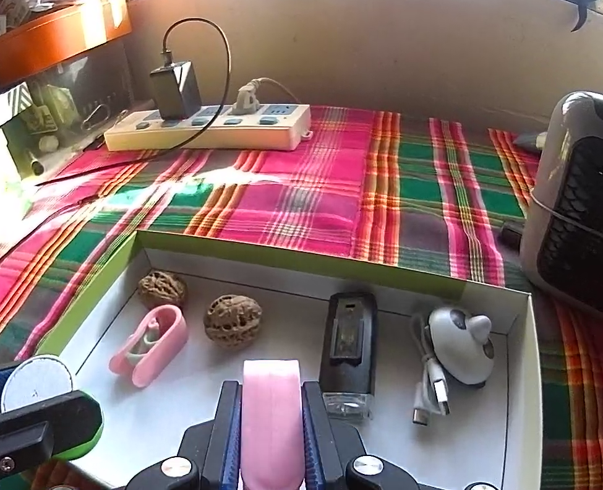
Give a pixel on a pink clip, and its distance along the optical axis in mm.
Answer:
(271, 427), 95 mm

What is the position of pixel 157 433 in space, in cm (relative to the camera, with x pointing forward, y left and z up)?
(16.1, 7.0, -9.2)

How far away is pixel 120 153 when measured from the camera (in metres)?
0.434

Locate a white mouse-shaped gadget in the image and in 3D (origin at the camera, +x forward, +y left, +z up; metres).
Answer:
(461, 344), at (0.166, -0.077, -0.045)

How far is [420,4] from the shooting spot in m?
0.413

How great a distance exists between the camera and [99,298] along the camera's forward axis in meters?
0.204

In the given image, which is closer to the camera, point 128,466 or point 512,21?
point 128,466

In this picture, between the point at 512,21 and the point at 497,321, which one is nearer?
the point at 497,321

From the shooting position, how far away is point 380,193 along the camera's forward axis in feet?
1.026

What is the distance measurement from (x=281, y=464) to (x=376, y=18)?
1.718 feet

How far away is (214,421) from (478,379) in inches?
5.35

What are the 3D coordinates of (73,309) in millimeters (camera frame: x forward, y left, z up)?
(184, 127, -33)

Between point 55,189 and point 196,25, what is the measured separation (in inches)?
13.11

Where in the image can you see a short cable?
[430,396]

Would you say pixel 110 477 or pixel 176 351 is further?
pixel 176 351

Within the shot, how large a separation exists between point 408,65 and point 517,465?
0.488m

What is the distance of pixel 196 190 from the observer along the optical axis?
13.10 inches

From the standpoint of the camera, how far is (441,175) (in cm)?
33.6

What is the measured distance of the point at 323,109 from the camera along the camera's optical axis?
0.472 metres

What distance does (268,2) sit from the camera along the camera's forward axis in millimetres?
472
